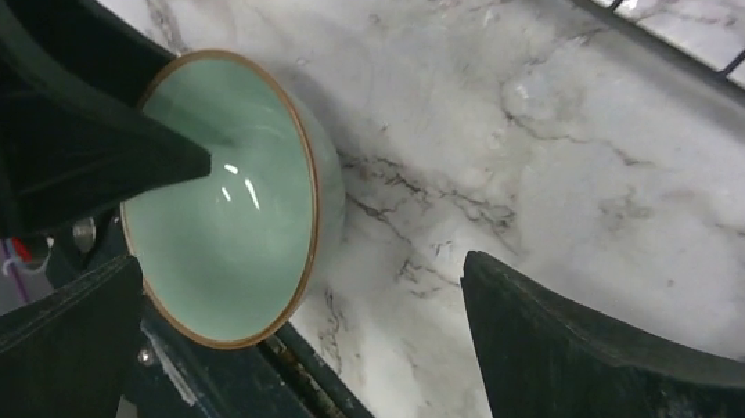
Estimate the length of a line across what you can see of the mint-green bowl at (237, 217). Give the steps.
Actual span: about 11.4 cm
Edges: (209, 347), (260, 66)
Span in pixels = sqrt((260 - 209)^2 + (347 - 66)^2) = 286 px
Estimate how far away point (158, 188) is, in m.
0.235
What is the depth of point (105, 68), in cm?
22.6
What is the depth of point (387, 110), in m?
0.238
